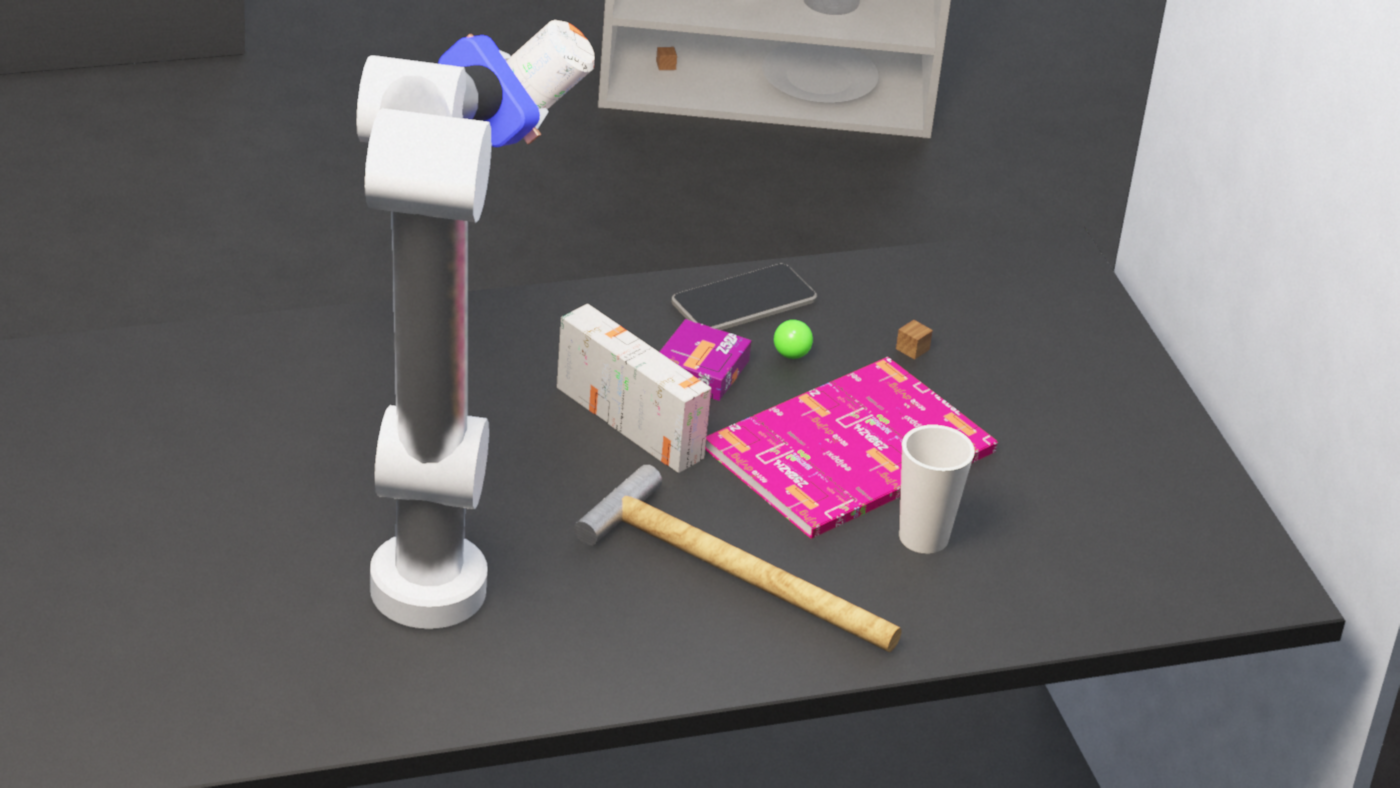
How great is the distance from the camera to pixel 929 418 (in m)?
3.101

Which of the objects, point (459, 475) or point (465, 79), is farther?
point (465, 79)

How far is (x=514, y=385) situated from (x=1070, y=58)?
7.134ft

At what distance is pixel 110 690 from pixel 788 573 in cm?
63.3

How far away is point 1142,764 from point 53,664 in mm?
1389

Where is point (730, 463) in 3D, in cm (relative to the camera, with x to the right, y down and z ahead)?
(3.0, 6.9, 303.1)

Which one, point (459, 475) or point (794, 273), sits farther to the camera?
point (794, 273)

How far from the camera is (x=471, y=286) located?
442.4 centimetres

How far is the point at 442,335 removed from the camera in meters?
2.599

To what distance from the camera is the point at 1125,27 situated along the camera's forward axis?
5.156m

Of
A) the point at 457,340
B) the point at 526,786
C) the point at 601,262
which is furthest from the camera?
the point at 601,262

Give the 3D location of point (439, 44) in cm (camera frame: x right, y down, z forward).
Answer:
(-41.9, -56.3, 494.4)

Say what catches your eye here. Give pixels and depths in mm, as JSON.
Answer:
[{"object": "phone", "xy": [745, 297], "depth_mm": 3252}, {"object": "book", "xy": [838, 445], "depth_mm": 3055}]

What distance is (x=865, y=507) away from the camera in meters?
2.990

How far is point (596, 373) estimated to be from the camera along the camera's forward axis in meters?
3.056

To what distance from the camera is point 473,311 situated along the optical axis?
126.33 inches

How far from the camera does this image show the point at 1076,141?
15.945ft

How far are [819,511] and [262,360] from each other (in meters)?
0.596
